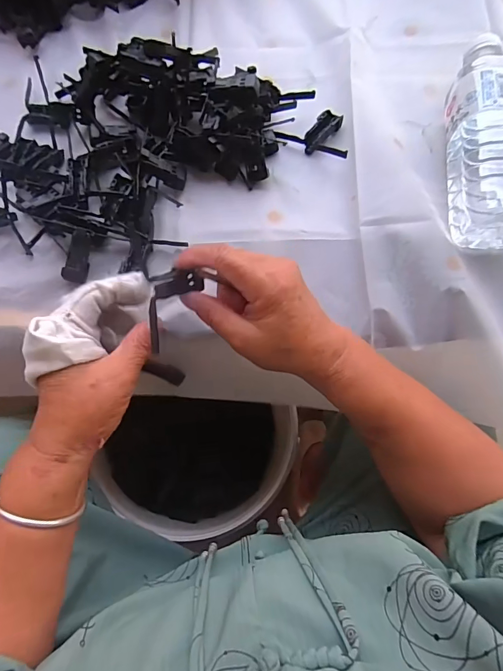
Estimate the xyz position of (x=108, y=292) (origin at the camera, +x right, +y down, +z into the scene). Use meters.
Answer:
(-0.100, -0.030, 0.267)

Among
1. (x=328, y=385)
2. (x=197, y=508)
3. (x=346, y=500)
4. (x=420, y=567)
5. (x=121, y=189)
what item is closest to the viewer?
(x=420, y=567)

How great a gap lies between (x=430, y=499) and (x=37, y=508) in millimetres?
276

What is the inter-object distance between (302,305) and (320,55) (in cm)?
33.6

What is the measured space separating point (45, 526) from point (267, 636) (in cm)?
15.3

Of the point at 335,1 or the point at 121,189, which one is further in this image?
the point at 335,1

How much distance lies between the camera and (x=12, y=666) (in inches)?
8.65

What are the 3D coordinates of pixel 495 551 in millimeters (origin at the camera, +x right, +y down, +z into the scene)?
(156, 138, 244)

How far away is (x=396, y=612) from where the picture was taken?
210 mm

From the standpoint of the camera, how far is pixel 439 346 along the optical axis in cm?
33.8

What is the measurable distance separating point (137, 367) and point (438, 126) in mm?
385

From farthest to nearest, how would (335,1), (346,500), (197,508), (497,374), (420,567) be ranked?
(197,508) → (335,1) → (346,500) → (497,374) → (420,567)

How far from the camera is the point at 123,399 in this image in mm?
261

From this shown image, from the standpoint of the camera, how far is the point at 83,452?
0.250 meters

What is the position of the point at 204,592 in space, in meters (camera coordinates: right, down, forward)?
(-0.031, 0.169, 0.246)

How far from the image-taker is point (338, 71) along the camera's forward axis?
16.36 inches

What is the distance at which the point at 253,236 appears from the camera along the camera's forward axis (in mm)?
363

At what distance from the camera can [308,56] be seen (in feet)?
1.419

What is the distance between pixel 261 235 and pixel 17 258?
0.234 m

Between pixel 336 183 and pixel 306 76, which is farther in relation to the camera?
pixel 306 76

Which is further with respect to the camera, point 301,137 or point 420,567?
point 301,137

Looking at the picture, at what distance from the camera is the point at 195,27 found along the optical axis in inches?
17.54

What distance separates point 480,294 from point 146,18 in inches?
18.65
